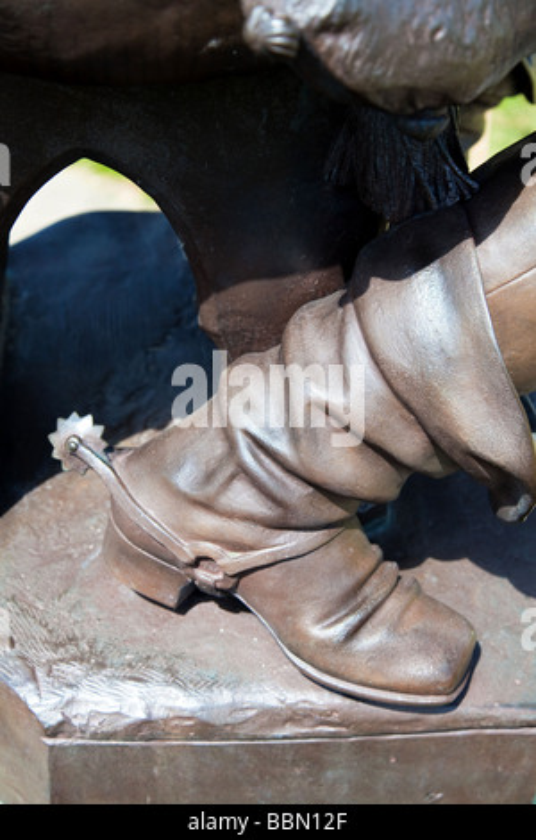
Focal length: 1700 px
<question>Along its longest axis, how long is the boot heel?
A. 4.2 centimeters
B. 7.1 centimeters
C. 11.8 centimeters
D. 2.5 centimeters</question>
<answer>B. 7.1 centimeters</answer>
